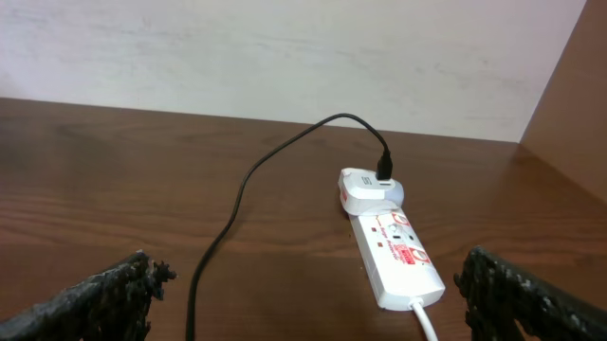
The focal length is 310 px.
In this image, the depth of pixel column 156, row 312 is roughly 9.9 in.
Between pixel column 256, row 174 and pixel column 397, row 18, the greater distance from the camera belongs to pixel column 397, row 18.
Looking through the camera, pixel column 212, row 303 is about 10.4 in away.
